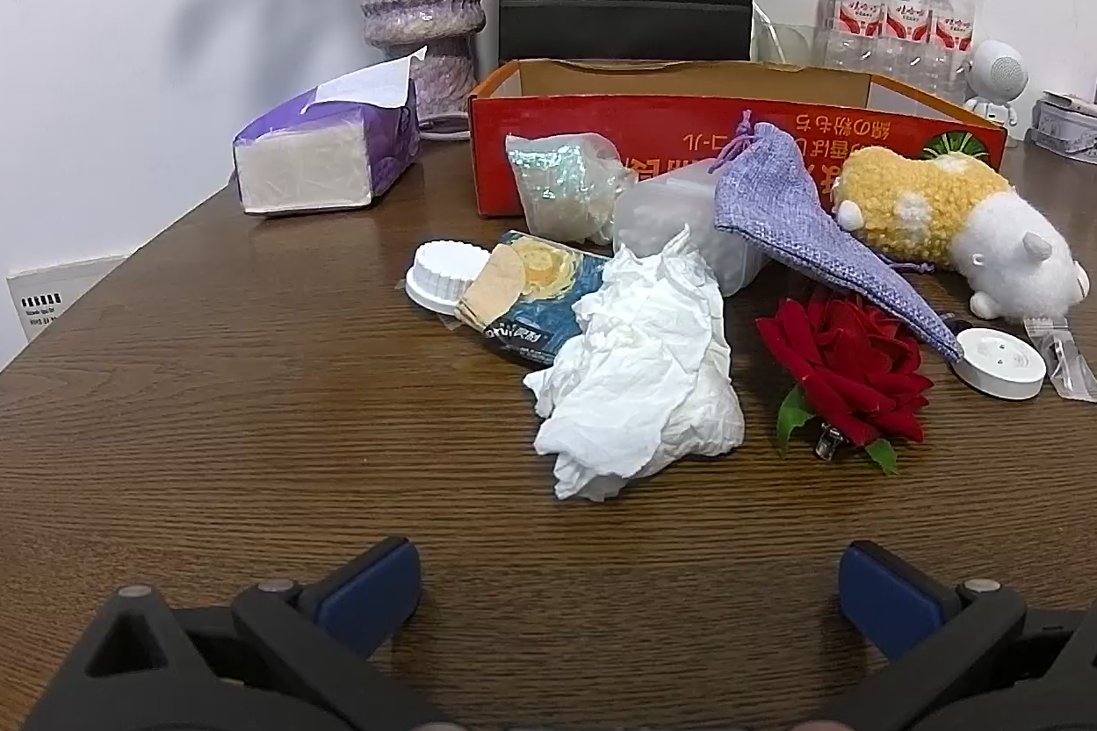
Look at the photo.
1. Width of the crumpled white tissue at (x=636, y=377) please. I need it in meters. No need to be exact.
0.06 meters
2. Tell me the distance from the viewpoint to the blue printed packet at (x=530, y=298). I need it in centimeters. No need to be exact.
24 centimeters
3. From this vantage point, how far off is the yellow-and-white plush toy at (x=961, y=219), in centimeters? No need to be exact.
28 centimeters
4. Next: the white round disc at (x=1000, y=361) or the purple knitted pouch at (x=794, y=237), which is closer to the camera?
The purple knitted pouch
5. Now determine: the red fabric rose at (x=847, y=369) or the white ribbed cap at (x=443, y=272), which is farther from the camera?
The white ribbed cap
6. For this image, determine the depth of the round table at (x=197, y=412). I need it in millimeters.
208 millimeters
